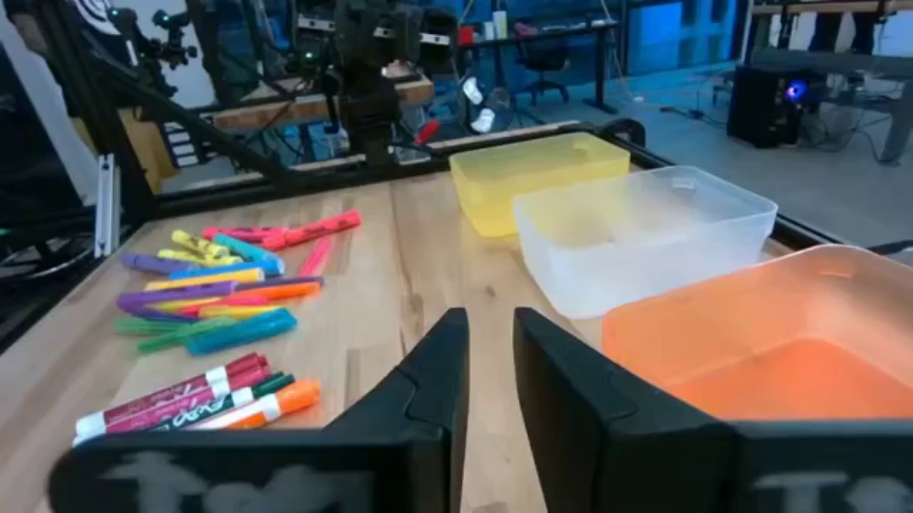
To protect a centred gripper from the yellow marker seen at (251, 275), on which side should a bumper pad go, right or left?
left
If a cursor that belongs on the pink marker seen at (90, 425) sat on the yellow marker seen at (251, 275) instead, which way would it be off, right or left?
right
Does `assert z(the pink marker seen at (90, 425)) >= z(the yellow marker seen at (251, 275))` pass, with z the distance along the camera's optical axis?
no
